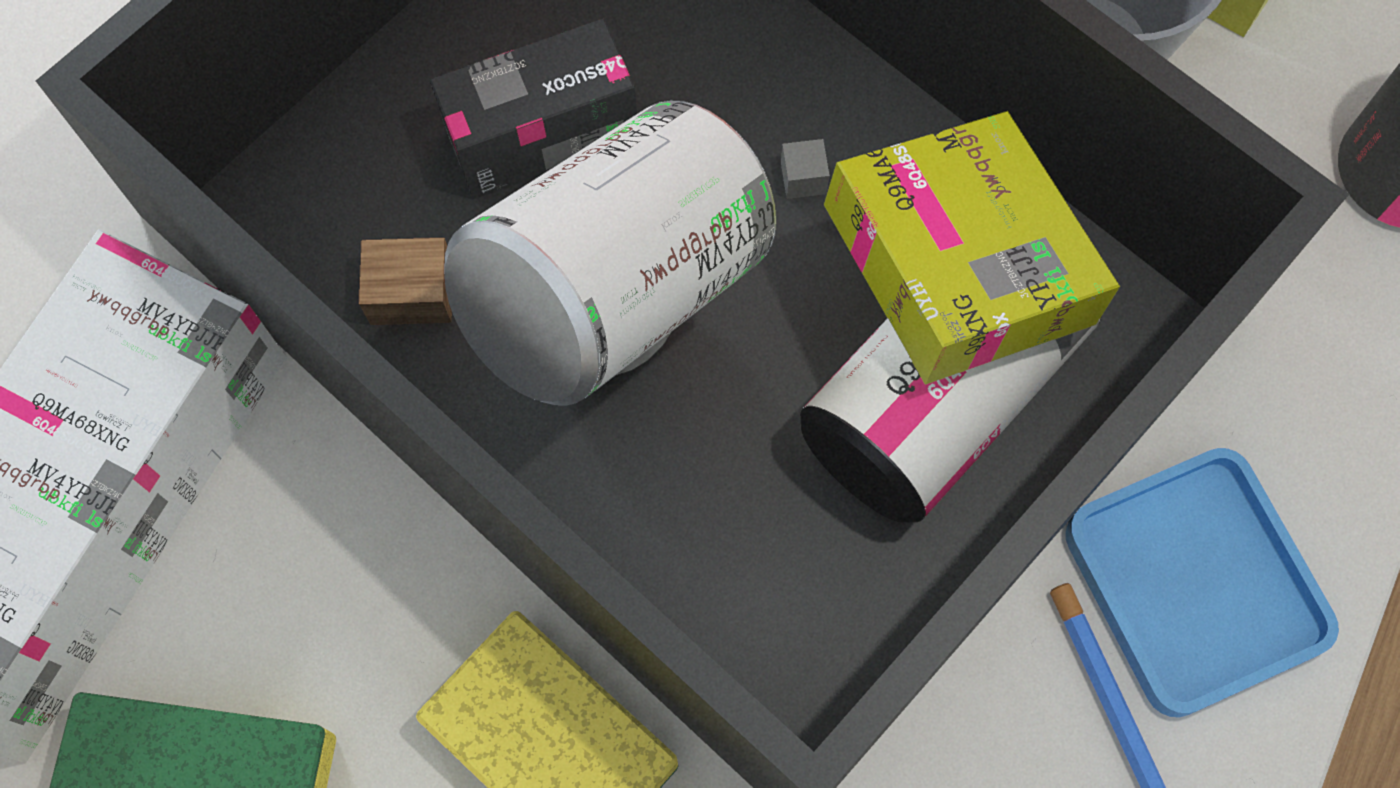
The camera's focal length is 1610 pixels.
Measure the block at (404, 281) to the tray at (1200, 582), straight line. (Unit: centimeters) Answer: Approximately 35.9 centimetres.
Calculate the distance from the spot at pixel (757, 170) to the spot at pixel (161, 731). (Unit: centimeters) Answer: Approximately 31.8 centimetres.
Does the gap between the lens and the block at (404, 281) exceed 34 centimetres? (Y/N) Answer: Y.
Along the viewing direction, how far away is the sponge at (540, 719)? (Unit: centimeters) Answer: Approximately 63.1 centimetres.
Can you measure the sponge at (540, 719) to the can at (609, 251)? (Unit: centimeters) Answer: Approximately 19.6 centimetres.
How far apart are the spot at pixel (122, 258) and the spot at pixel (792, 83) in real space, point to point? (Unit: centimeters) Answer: Approximately 30.7 centimetres.
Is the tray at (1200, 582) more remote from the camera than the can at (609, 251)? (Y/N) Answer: Y.
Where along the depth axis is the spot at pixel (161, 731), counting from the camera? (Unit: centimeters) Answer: Approximately 62.9 centimetres.
